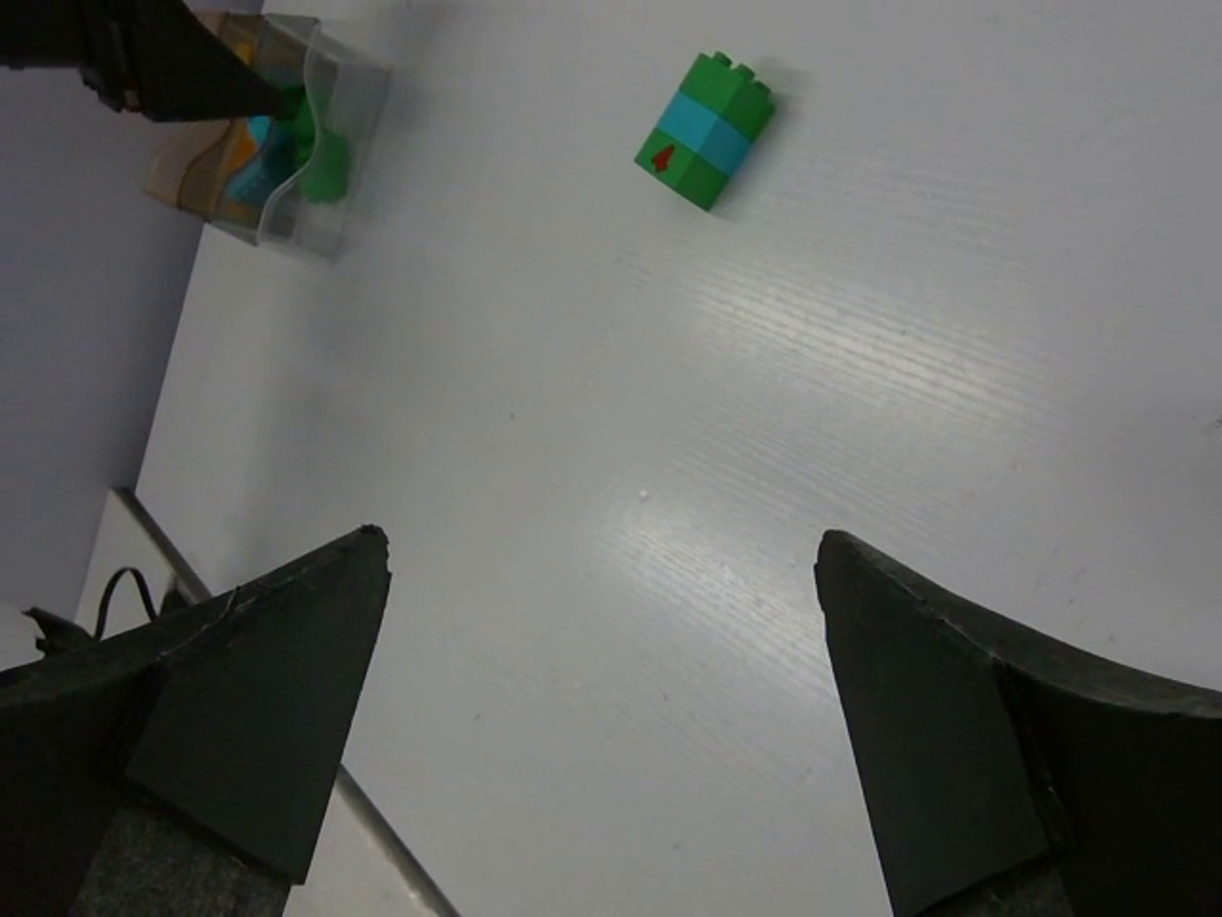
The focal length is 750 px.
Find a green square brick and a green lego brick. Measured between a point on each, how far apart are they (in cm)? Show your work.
Green square brick: at (680, 170), depth ≈ 34.7 cm
Green lego brick: at (722, 86), depth ≈ 33.7 cm
Difference in the image plane ≈ 3.9 cm
Depth difference = 34.7 - 33.7 = 1.0 cm
Distance = sqrt(difference in the image plane^2 + depth difference^2) = sqrt(3.9^2 + 1.0^2) = 4.0 cm
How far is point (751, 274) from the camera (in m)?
0.355
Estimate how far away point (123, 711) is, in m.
0.073
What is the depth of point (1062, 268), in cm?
27.4
